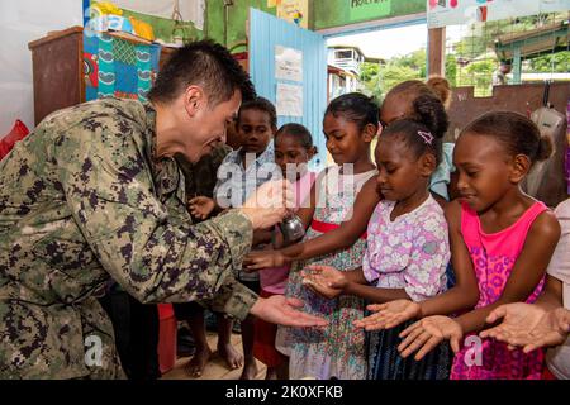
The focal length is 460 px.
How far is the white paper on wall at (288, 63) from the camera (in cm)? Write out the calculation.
Edges: (288, 47), (288, 80)
Actual size ≈ 32.4 cm
Apparent size = 80 − 47 = 33 px
Distance from the camera = focal length × actual size ÷ apparent size = 460 × 32.4 ÷ 33 = 451.6 cm
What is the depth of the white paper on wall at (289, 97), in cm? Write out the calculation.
Edges: (289, 83), (289, 116)
Actual size ≈ 32.3 cm
Apparent size = 116 − 83 = 33 px
Distance from the camera = focal length × actual size ÷ apparent size = 460 × 32.3 ÷ 33 = 450.2 cm
